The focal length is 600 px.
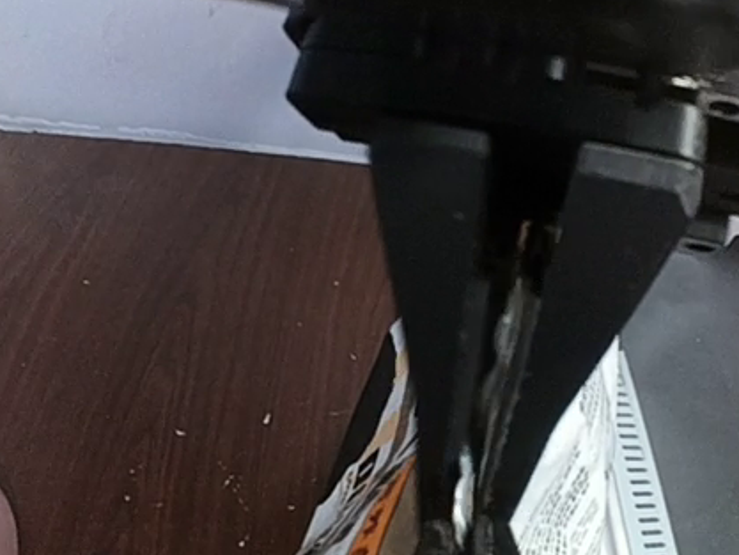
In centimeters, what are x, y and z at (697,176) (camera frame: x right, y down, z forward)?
(5.1, -1.5, 8.2)

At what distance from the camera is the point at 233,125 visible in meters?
0.765

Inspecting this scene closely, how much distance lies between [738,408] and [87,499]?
557 mm

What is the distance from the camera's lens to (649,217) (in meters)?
0.083

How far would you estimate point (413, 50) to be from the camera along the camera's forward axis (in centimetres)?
9.5

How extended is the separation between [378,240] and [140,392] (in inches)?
11.18

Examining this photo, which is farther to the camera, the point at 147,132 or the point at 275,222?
the point at 147,132

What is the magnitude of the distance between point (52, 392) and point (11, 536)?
5.09 inches

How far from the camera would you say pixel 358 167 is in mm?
708

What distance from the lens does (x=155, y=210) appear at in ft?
2.031

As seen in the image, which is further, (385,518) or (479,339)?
(385,518)

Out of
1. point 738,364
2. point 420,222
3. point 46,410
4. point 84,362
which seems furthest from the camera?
point 738,364

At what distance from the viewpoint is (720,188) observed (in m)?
0.113

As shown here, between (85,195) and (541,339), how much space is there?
0.645 meters

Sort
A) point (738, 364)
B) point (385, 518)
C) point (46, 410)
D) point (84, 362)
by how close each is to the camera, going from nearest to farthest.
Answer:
point (385, 518) < point (46, 410) < point (84, 362) < point (738, 364)

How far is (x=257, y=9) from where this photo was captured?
0.658 m

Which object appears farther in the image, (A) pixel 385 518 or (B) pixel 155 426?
(B) pixel 155 426

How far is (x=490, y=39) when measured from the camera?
9.1cm

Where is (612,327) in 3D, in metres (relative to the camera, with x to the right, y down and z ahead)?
(0.039, 0.008, 0.090)

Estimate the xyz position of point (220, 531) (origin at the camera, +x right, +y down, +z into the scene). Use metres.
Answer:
(-0.107, 0.174, 0.382)

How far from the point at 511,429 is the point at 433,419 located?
14 mm

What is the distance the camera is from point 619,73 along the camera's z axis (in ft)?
0.291
